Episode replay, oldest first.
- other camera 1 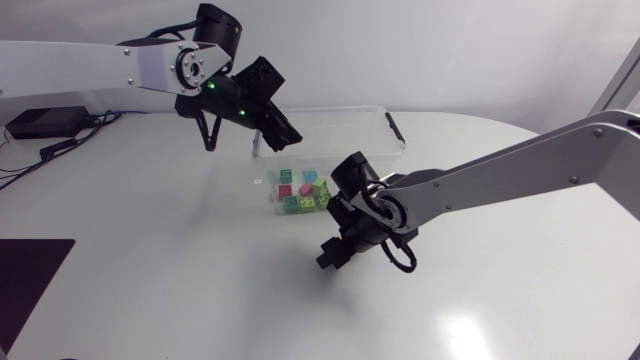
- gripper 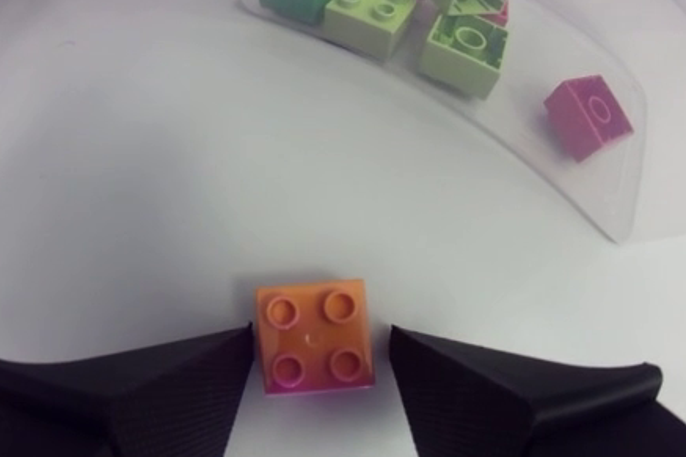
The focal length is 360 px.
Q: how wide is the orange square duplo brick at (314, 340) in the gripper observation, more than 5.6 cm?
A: no
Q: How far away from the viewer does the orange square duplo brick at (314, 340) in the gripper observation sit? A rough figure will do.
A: The camera sees the orange square duplo brick at (314, 340) in the gripper observation at a depth of 10 cm.
